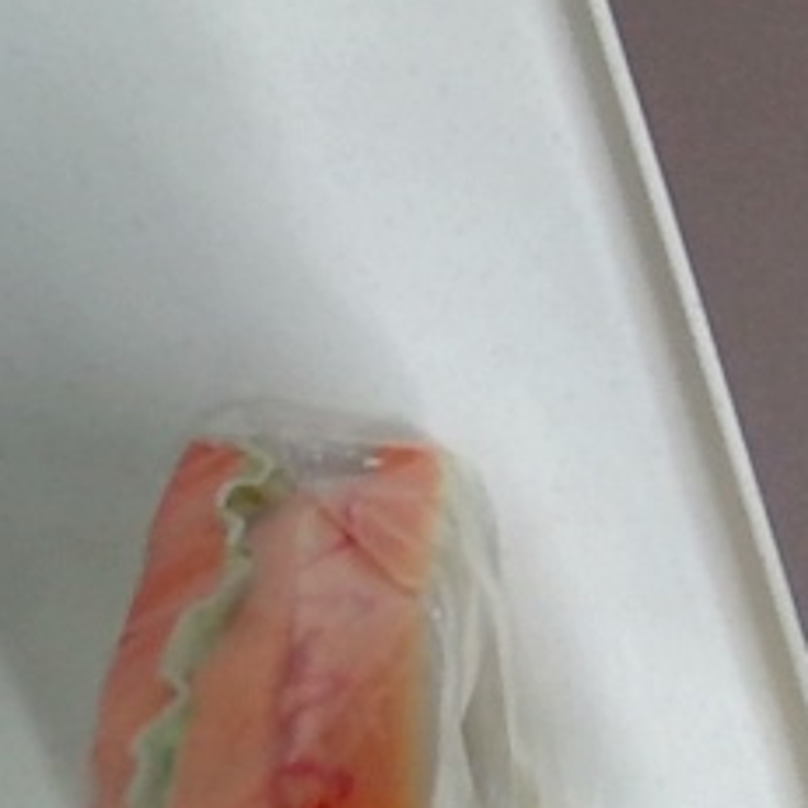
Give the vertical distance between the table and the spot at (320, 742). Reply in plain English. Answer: It's 0.087 m up.
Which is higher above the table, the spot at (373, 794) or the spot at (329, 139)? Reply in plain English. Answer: The spot at (373, 794) is higher.
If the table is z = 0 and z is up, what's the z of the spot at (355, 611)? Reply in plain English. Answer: It's 0.070 m up.
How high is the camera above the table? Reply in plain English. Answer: It's 0.241 m up.
